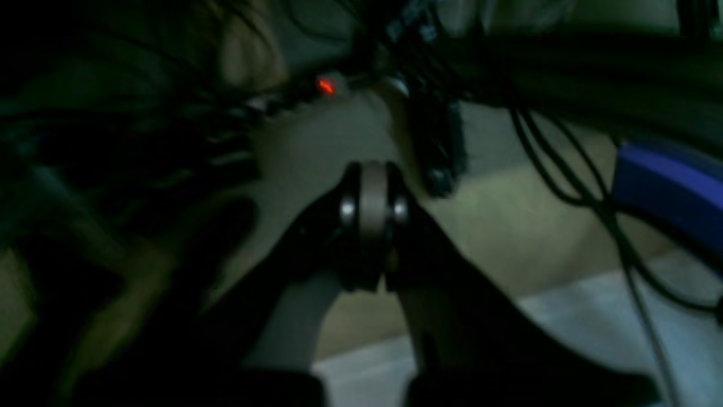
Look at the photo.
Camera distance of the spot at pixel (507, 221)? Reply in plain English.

The depth of the spot at pixel (507, 221) is 634mm.

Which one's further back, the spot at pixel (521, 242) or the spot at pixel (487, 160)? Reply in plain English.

Between the spot at pixel (487, 160) and the spot at pixel (521, 242), the one that lies farther from the camera is the spot at pixel (521, 242).

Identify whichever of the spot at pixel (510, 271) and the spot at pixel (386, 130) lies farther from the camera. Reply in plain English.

In terms of distance to the camera, between the spot at pixel (510, 271) and the spot at pixel (386, 130) the larger belongs to the spot at pixel (510, 271).

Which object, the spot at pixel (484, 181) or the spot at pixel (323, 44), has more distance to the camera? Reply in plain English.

Of the spot at pixel (484, 181) and the spot at pixel (323, 44), the more remote from the camera is the spot at pixel (484, 181).

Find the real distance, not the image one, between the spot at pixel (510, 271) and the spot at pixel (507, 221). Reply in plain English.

The real-world distance between the spot at pixel (510, 271) and the spot at pixel (507, 221) is approximately 137mm.

